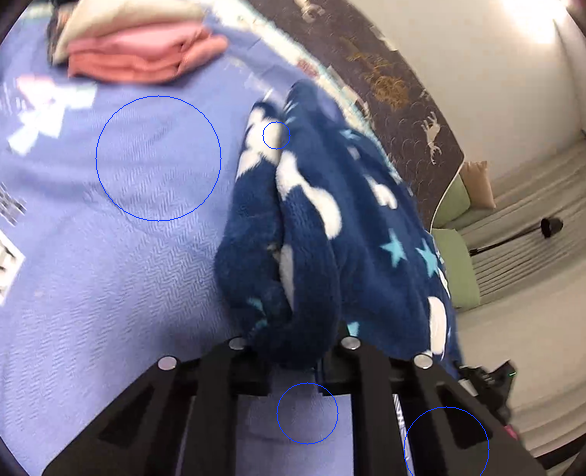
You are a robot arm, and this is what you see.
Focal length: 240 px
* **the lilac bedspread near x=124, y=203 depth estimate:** 11.3 centimeters
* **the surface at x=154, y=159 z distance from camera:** 14.1 centimeters
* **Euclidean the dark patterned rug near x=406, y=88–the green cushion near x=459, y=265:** 103.1 centimeters
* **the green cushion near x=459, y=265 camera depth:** 114.5 centimeters
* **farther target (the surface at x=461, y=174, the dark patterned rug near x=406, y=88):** The surface at x=461, y=174
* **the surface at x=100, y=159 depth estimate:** 11.9 centimeters
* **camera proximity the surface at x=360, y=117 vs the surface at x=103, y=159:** The surface at x=103, y=159
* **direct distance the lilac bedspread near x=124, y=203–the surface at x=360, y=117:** 87.7 centimeters
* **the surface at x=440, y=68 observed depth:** 87.5 centimeters
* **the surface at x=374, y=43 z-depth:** 80.3 centimeters
